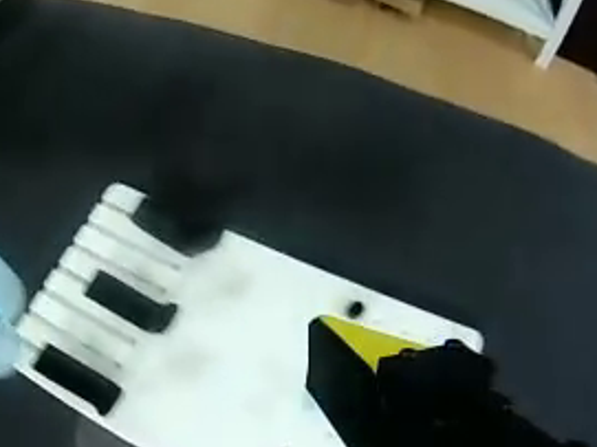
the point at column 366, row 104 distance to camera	39.2 cm
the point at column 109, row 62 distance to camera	38.7 cm
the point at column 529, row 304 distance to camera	33.3 cm
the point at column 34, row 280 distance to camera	29.7 cm
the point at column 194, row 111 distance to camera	37.2 cm
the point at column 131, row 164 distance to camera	34.5 cm
